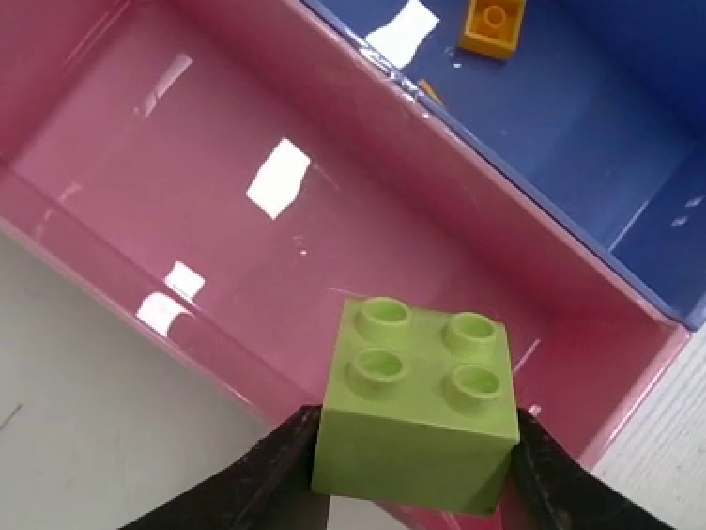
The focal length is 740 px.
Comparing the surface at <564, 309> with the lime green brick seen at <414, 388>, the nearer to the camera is the lime green brick seen at <414, 388>.
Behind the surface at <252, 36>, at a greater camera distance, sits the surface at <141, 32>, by 30 millimeters.
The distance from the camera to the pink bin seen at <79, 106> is 222 millimeters.
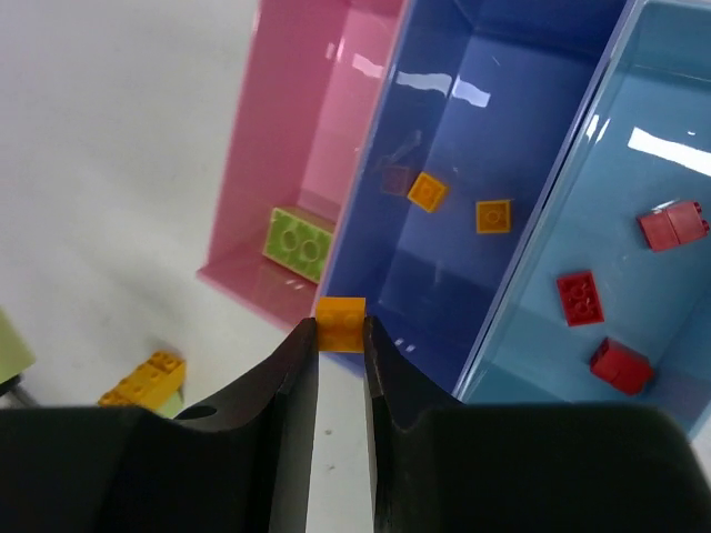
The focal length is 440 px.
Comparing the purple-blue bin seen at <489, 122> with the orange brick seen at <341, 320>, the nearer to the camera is the orange brick.
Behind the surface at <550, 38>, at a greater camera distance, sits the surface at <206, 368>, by 163 millimeters.
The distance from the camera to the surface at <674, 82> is 182 millimeters.
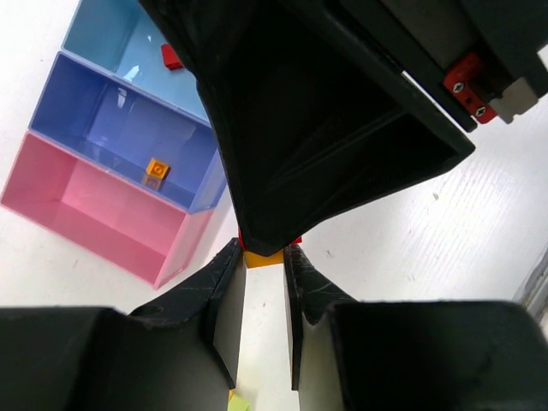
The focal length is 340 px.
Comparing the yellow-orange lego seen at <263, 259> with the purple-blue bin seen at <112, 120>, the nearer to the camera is the yellow-orange lego.
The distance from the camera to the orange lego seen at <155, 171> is 343 millimeters.
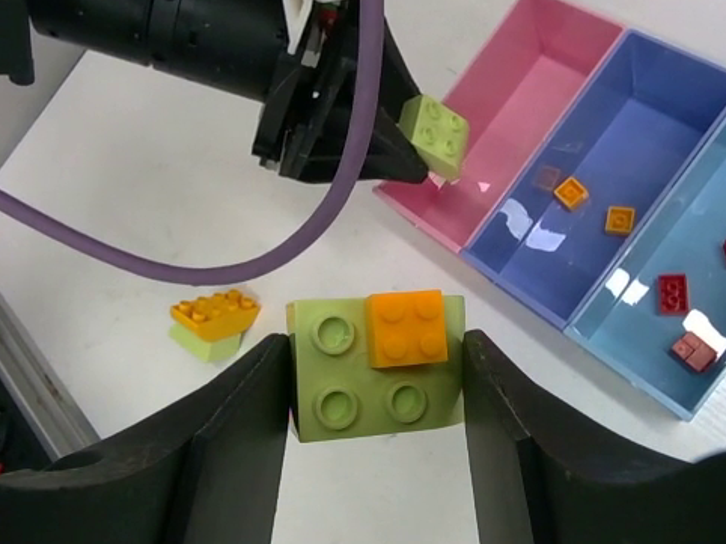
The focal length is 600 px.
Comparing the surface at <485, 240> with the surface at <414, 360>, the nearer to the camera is the surface at <414, 360>.
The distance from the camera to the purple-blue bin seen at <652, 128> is 381 millimeters.
